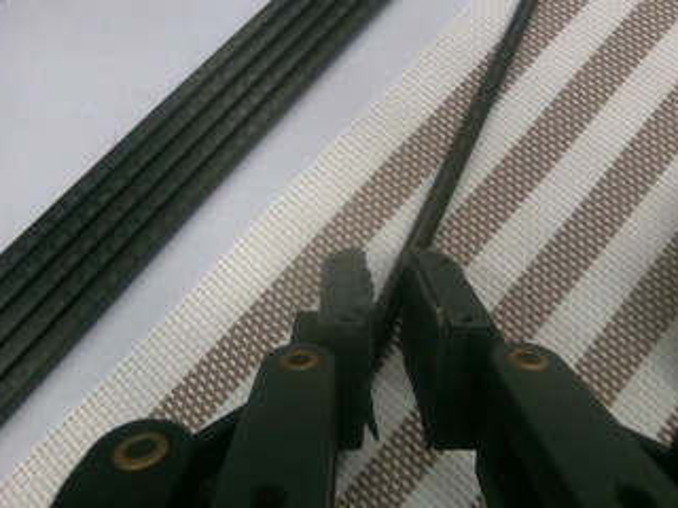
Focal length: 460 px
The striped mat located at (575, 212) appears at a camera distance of 11.8 cm.
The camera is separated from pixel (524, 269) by 11.5 cm.
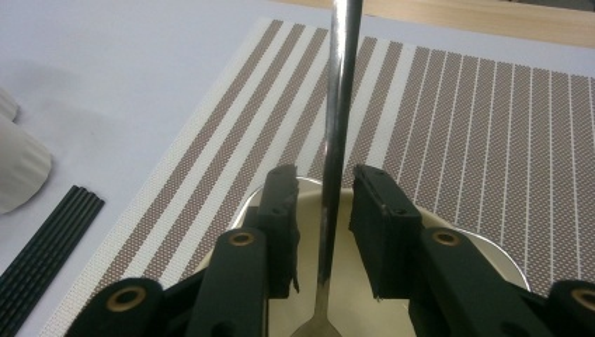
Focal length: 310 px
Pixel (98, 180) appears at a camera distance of 21.6 cm.
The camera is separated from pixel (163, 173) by 21.5 cm.
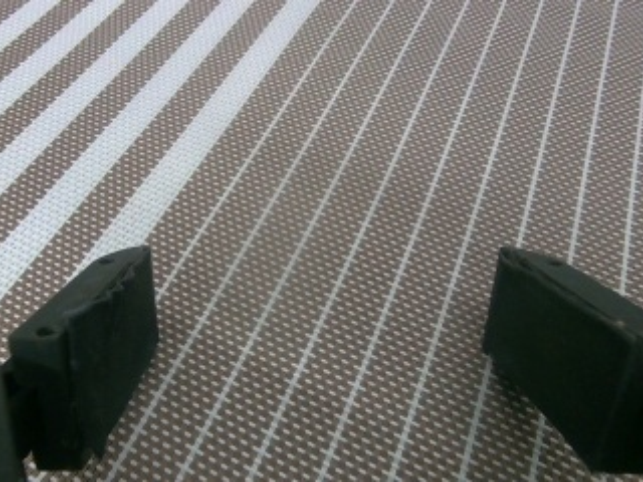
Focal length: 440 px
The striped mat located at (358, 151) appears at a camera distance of 13.2 cm.
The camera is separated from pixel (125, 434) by 8.8 cm.
